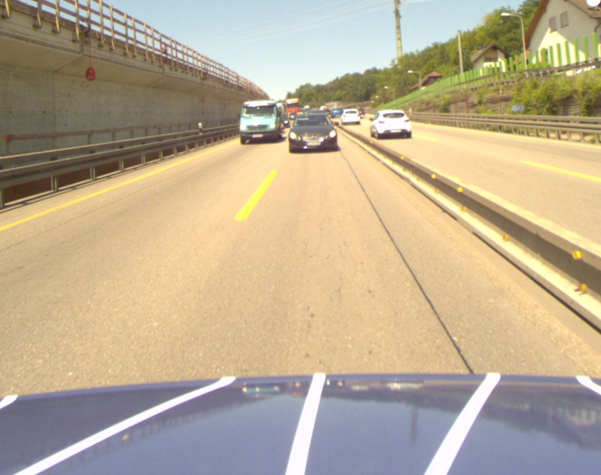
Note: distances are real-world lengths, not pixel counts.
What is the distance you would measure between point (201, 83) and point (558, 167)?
29.0 m

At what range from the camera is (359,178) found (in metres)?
12.3

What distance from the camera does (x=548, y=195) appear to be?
899 centimetres

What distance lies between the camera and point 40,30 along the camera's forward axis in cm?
1477

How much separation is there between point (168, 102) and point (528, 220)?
92.0ft

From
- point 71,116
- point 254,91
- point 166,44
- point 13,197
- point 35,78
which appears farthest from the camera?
point 254,91

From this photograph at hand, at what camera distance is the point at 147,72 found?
24.7 metres

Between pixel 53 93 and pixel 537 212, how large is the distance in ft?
54.8

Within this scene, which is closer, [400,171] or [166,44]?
[400,171]

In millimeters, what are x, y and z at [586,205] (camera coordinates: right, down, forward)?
(4519, -515, 8058)

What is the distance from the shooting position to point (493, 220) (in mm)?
5396

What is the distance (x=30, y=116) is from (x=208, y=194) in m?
9.51

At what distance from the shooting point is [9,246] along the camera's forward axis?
24.0 feet

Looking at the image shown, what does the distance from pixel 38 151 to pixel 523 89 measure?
895 inches

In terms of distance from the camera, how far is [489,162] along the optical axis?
1408cm

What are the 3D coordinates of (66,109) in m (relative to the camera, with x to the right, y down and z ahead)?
(-8.70, -4.80, 18.95)

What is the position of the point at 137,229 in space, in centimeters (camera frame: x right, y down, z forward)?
(-240, -16, 790)

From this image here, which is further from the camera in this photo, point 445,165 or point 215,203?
point 445,165

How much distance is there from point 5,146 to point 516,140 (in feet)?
61.2

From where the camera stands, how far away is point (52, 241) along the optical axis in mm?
7412

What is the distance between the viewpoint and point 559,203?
325 inches

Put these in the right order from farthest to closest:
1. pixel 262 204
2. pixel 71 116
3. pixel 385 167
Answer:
1. pixel 71 116
2. pixel 385 167
3. pixel 262 204

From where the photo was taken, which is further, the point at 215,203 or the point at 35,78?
the point at 35,78
